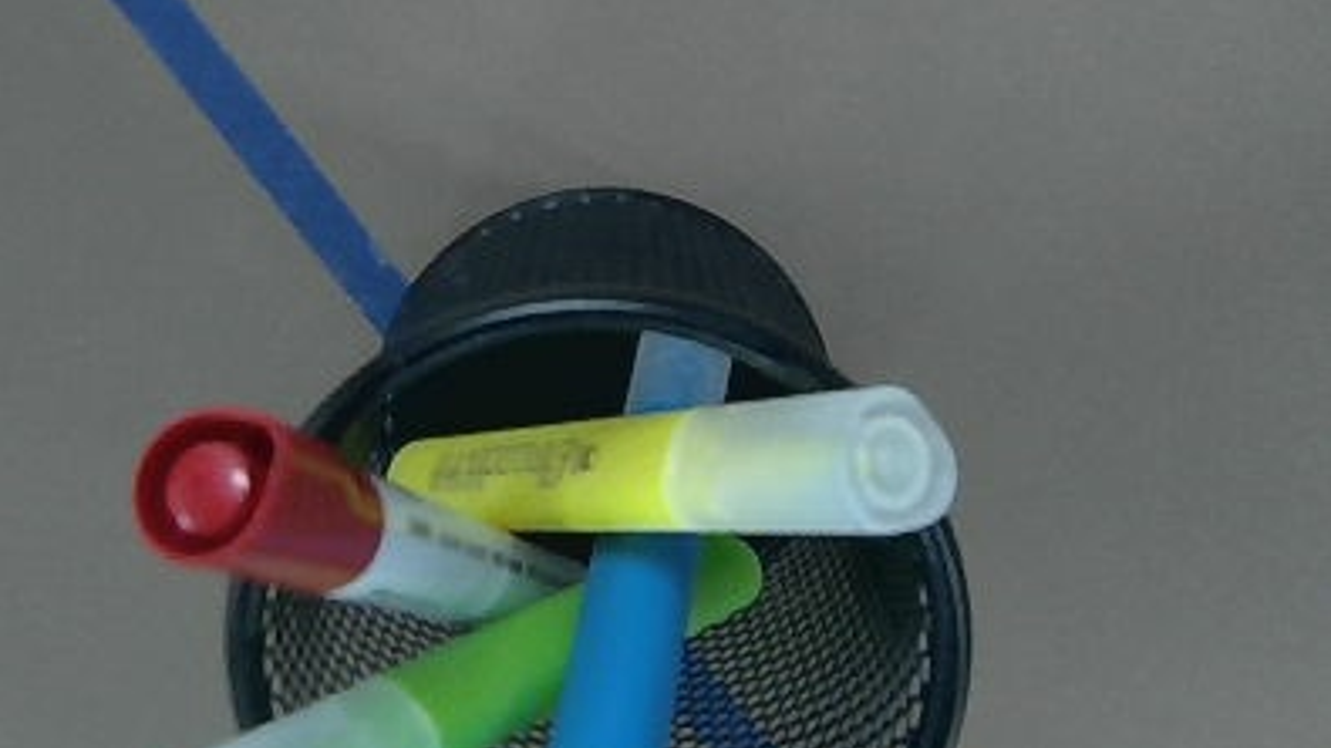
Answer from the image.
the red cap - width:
0.6 in
